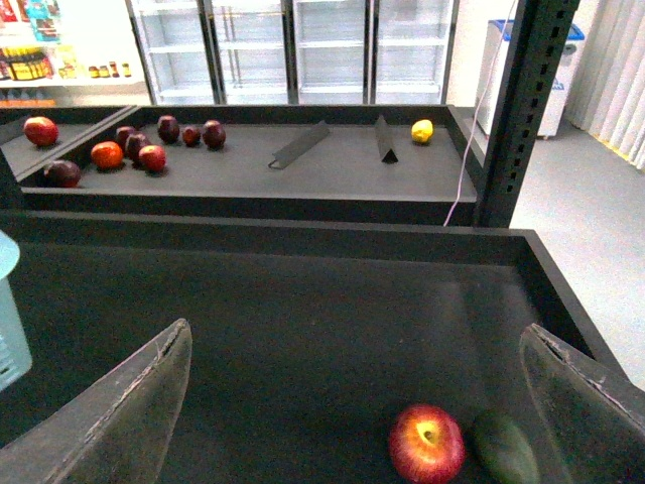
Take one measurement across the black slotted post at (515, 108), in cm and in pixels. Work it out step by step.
Physical size ~ 7.0 cm
Edge pixels: (498, 103), (541, 117)
Size in pixels = sqrt((541 - 498)**2 + (117 - 103)**2) = 45 px
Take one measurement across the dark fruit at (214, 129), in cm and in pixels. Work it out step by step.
Physical size ~ 9.0 cm
Edge pixels: (214, 120), (214, 147)
Size in pixels = 147 - 120 = 27 px
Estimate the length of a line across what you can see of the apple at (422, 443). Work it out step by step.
Physical size ~ 7.9 cm
Edge pixels: (389, 443), (464, 443)
Size in pixels = 464 - 389 = 75 px
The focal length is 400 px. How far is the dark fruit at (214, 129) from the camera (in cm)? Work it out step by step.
Depth = focal length * physical size / size in pixels = 400 * 9.0 / 27 = 133.3 cm
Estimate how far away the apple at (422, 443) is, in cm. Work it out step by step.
Depth = focal length * physical size / size in pixels = 400 * 7.9 / 75 = 42.1 cm
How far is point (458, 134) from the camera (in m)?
1.254
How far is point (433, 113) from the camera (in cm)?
142.4
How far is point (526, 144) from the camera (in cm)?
66.2
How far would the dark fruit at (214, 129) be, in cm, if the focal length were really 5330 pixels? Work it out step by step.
Depth = focal length * physical size / size in pixels = 5330 * 9.0 / 27 = 1776.7 cm
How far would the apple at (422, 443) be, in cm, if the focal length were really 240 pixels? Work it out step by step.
Depth = focal length * physical size / size in pixels = 240 * 7.9 / 75 = 25.3 cm
